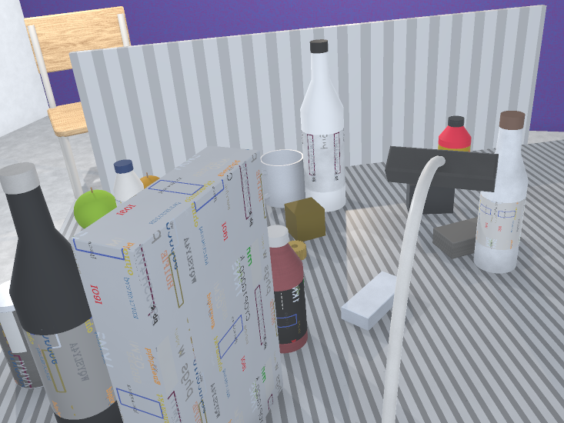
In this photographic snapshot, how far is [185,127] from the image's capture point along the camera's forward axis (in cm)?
138.6

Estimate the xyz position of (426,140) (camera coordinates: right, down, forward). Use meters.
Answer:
(0.403, -0.198, 1.496)

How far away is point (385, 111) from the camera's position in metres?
1.441

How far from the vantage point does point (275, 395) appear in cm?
60.1

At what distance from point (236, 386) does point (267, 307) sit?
8.4cm

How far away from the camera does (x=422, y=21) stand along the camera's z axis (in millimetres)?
1346

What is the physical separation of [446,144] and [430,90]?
0.455 metres

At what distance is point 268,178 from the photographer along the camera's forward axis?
3.297ft

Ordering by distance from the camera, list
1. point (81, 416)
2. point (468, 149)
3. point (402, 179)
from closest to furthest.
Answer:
point (402, 179)
point (81, 416)
point (468, 149)

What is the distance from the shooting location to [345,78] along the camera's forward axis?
1385 millimetres

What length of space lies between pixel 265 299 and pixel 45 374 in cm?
22.7

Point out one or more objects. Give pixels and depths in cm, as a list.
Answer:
- box (371, 301): 71.5 cm
- bottle (504, 201): 73.3 cm

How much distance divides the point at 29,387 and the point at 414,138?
1.153 metres

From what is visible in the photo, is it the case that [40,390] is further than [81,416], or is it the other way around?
[40,390]

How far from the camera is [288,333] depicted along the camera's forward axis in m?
0.657

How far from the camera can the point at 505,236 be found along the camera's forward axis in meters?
0.756

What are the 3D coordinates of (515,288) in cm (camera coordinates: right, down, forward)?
(32.6, 10.8, 75.0)

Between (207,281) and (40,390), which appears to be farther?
(40,390)
